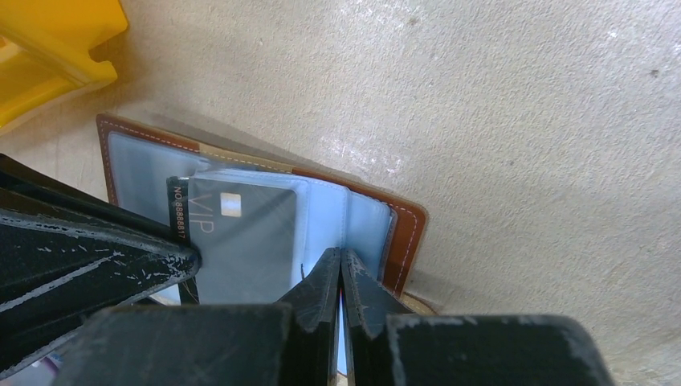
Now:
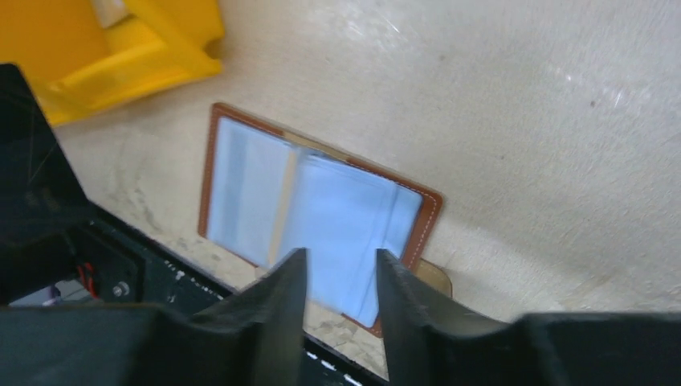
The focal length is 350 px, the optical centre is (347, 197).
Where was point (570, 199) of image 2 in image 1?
[618, 220]
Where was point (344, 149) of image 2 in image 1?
[296, 160]
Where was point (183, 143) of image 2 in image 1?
hidden
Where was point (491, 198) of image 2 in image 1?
[499, 220]
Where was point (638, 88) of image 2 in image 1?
out of view
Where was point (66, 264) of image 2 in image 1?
hidden
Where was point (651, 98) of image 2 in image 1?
out of view
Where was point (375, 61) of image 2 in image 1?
[321, 36]
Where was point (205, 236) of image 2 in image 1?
hidden
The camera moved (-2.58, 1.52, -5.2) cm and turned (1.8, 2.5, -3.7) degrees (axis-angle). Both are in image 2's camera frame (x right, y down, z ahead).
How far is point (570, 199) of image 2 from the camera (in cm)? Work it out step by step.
In image 1: (618, 220)
Lens distortion: small
Without the rotation = (618, 220) rotated by (-1.8, -2.5, 3.7) degrees = (593, 247)
Parallax in y = 247 − 199 = 48 px
Pixels from centre = 247 − 197 = 50 px
Depth = (focal length × move down − pixels from centre × move ahead) / parallax = (350 × 1.52 − 50 × (-5.2)) / 48 = (532 − (-260)) / 48 = 792 / 48 = 16.5 cm
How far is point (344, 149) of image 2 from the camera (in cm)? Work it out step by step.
In image 1: (296, 160)
Lens distortion: small
Without the rotation = (296, 160) rotated by (-1.8, -2.5, 3.7) degrees = (283, 167)
Parallax in x = 283 − 344 = -61 px
Pixels from centre = 283 − 347 = -64 px
Depth = (focal length × move right − pixels from centre × move ahead) / parallax = (350 × (-2.58) − (-64) × (-5.2)) / (-61) = (-903 − 332.8) / (-61) = -1235.8 / (-61) = 20.3 cm
